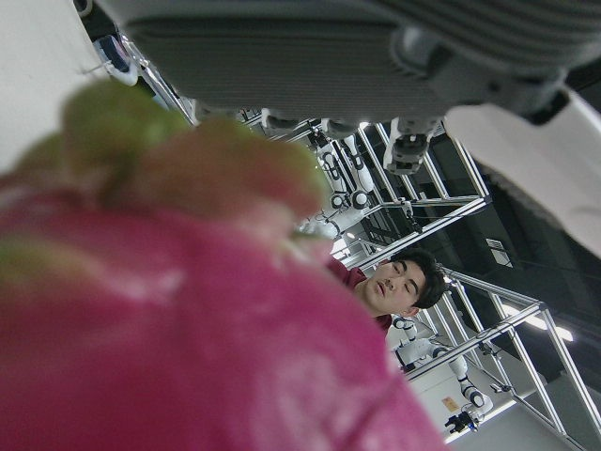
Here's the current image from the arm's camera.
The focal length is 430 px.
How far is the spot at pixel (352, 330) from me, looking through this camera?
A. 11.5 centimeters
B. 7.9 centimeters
A
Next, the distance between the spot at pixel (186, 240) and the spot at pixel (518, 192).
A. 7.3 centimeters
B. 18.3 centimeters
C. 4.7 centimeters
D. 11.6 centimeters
A
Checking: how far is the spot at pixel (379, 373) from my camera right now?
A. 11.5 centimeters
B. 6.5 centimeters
A
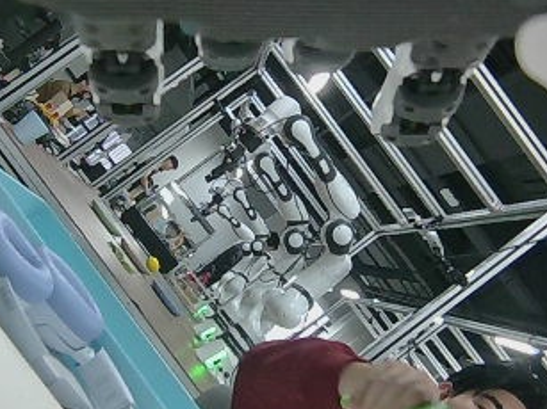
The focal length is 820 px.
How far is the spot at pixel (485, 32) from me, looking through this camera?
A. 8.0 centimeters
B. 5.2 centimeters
A
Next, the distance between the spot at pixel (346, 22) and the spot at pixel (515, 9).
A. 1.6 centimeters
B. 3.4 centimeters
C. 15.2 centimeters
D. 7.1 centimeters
A
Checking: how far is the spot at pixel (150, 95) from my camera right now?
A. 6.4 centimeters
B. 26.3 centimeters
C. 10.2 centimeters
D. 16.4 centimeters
D
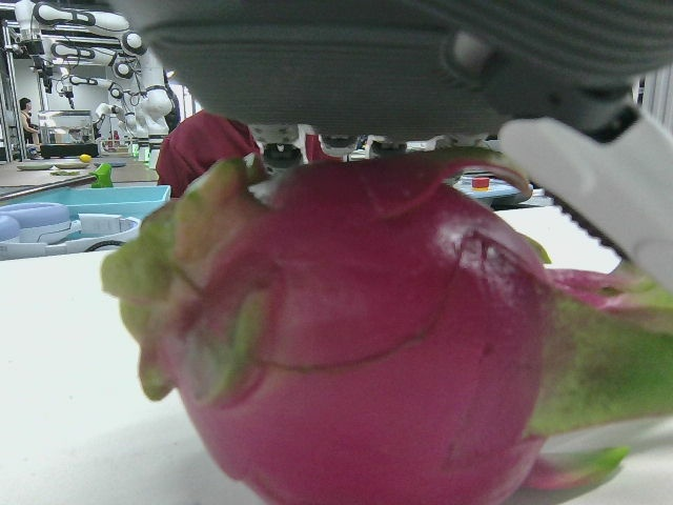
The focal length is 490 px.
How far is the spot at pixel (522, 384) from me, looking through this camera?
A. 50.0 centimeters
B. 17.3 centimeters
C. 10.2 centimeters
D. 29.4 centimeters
C
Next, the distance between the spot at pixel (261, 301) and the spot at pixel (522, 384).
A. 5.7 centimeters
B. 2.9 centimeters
A
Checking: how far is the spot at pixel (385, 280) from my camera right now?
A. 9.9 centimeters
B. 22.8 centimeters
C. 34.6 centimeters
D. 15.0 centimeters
A
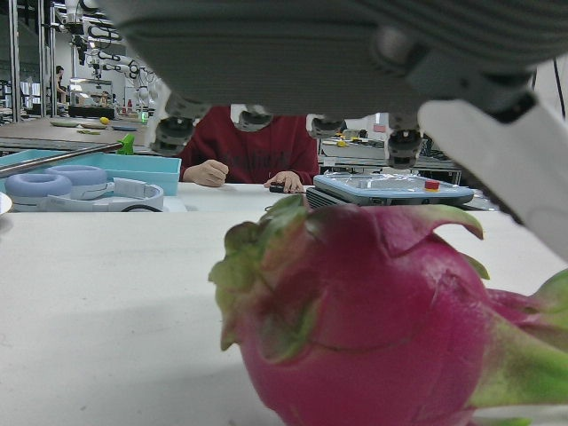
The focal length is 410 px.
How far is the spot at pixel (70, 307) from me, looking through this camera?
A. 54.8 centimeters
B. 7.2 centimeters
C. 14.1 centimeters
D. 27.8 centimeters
D
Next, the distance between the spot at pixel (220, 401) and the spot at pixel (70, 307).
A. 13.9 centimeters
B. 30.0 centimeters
A
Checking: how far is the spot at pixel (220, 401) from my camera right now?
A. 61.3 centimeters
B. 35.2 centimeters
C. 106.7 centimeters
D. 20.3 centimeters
D
